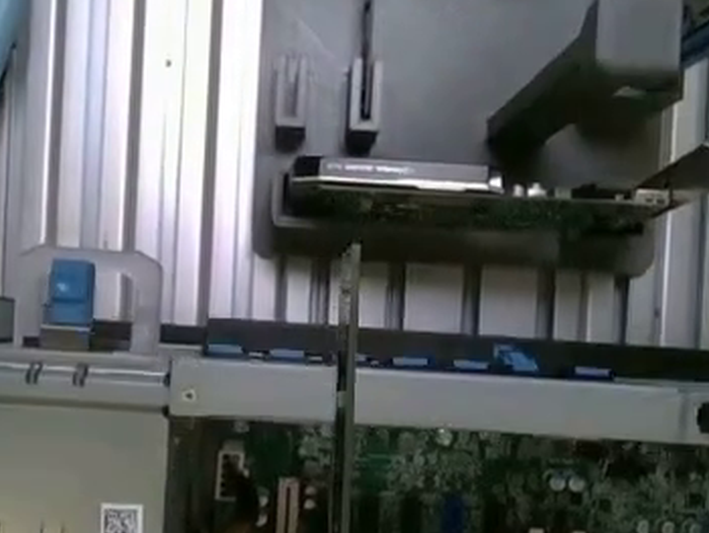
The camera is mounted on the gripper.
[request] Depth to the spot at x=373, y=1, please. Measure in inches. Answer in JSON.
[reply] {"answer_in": 16.5}
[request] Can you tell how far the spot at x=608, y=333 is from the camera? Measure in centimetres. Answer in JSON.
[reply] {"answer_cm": 42.7}
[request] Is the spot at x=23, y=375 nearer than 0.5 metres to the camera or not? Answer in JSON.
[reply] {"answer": true}
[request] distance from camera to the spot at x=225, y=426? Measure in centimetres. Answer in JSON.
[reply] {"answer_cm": 38.0}
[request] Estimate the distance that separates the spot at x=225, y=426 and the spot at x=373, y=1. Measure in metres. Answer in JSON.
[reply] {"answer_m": 0.225}
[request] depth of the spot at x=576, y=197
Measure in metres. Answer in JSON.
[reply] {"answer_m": 0.345}
